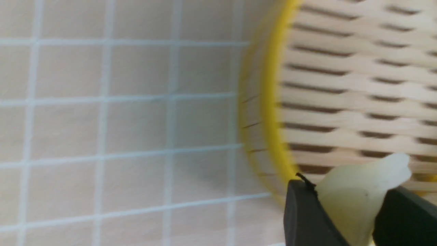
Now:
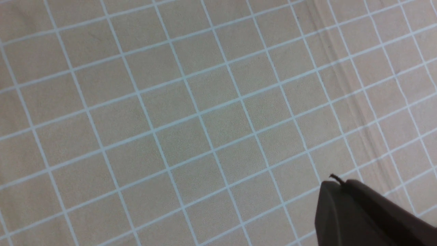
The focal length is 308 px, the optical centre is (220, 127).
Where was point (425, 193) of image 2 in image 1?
out of view
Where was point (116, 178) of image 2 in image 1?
out of view
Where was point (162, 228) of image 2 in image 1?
out of view
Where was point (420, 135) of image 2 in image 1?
out of view
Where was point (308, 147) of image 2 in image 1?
out of view
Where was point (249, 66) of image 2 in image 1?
out of view
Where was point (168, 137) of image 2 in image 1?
out of view
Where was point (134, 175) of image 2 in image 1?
out of view
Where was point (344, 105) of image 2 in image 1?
out of view
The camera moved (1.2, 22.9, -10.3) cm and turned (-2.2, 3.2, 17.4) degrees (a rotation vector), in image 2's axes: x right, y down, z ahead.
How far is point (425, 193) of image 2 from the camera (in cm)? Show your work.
In image 1: out of view, so can't triangulate
Estimated depth ≈ 36.2 cm
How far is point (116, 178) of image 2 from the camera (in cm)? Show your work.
In image 1: out of view, so can't triangulate
Estimated depth ≈ 28.6 cm
